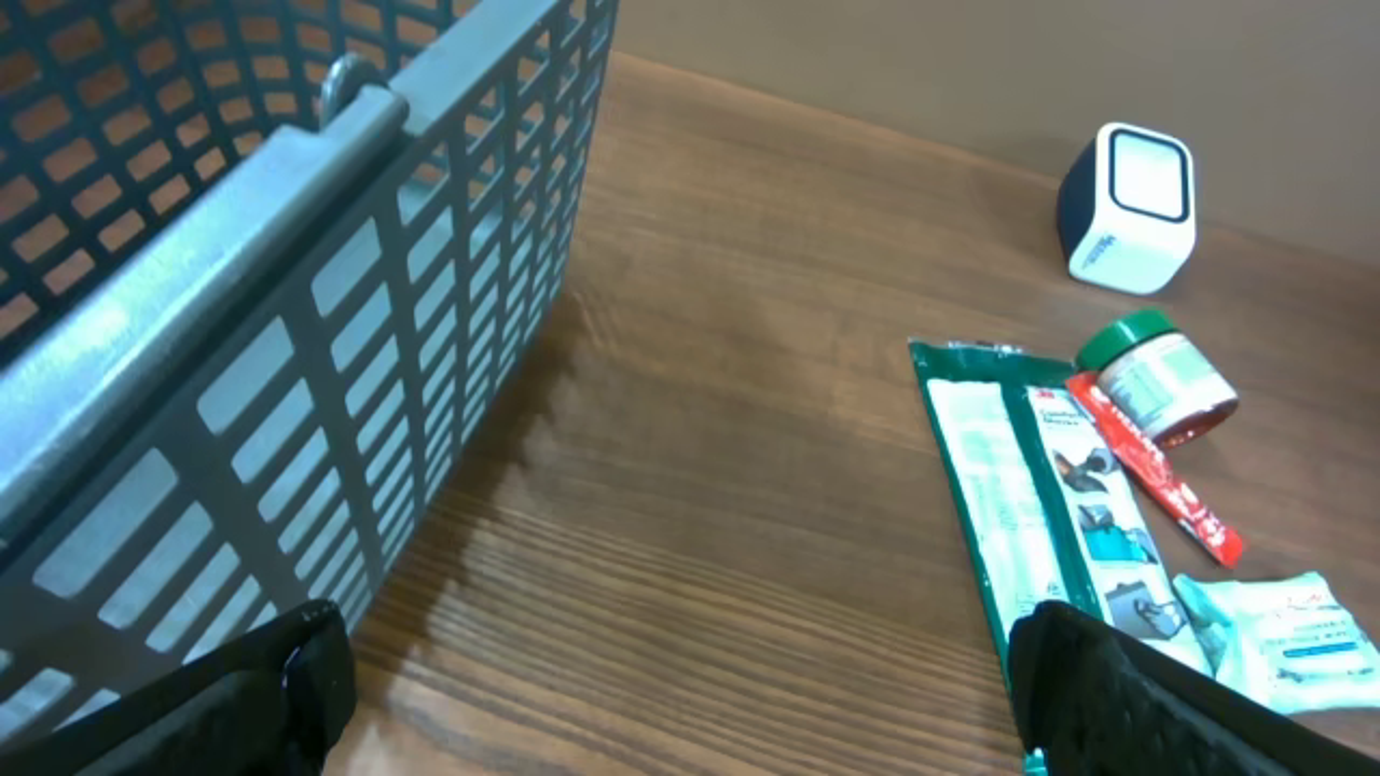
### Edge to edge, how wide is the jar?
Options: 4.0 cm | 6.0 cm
6.0 cm

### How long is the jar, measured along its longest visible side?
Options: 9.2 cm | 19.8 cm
9.2 cm

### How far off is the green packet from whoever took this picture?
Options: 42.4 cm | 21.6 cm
42.4 cm

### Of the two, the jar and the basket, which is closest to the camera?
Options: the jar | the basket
the basket

